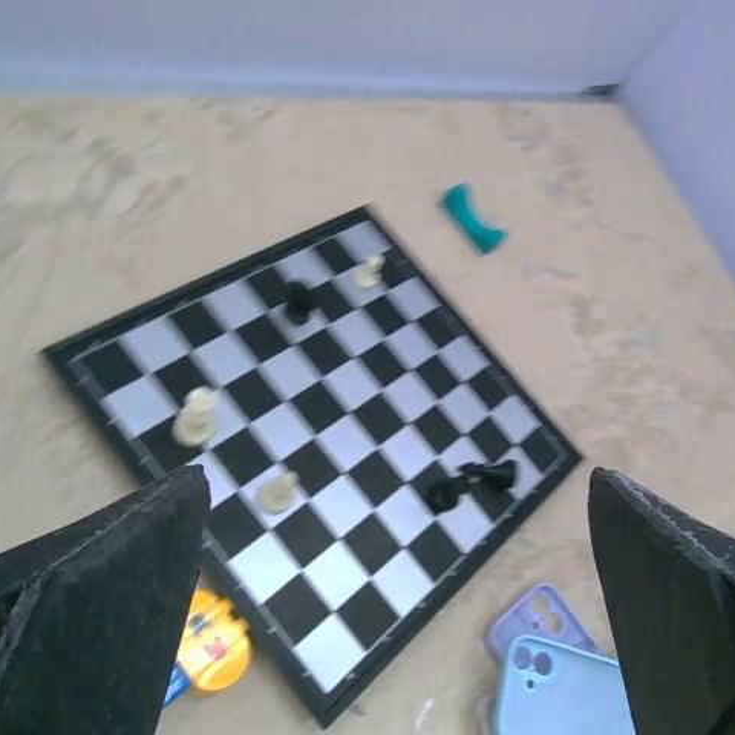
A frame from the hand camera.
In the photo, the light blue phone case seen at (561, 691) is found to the right of the gripper.
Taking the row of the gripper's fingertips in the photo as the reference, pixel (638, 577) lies below it.
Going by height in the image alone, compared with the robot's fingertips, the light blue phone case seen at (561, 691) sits lower.
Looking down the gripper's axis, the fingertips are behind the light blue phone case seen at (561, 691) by 2.7in.
